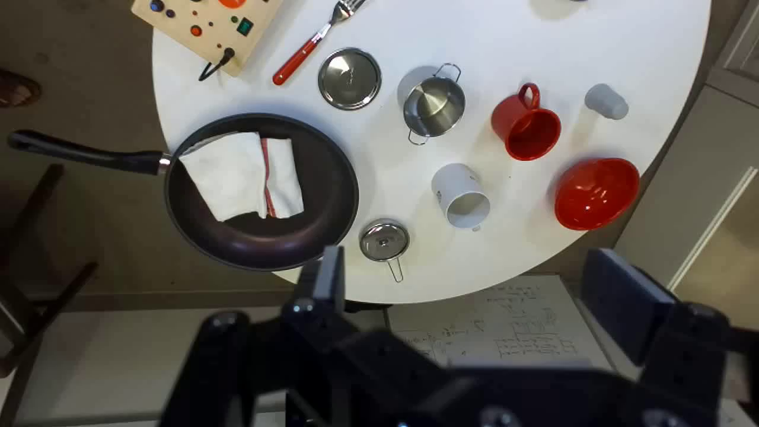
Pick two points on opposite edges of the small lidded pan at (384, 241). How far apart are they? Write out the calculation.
True size ≈ 9.1 cm
Edge pixels: (377, 261), (405, 228)
Size in pixels = √((405 − 377)² + (261 − 228)²) = 43 px
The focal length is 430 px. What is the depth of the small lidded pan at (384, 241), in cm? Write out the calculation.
Depth = focal length × true size ÷ size in pixels = 430 × 9.1 ÷ 43 = 91.0 cm
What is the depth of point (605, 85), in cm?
74.3
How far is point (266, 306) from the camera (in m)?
1.888
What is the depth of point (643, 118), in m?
0.794
